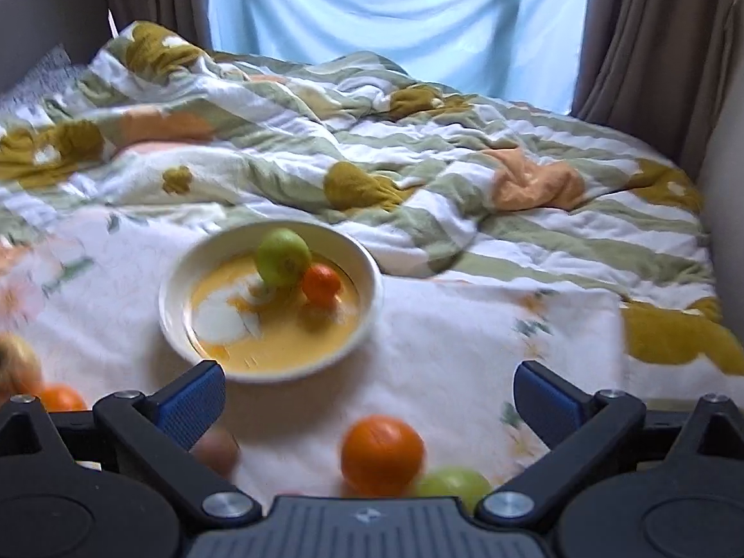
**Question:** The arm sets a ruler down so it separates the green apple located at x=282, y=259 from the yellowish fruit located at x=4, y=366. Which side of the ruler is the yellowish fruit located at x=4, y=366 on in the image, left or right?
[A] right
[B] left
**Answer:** B

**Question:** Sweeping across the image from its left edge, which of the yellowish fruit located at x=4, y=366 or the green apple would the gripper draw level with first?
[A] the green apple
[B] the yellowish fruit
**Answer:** B

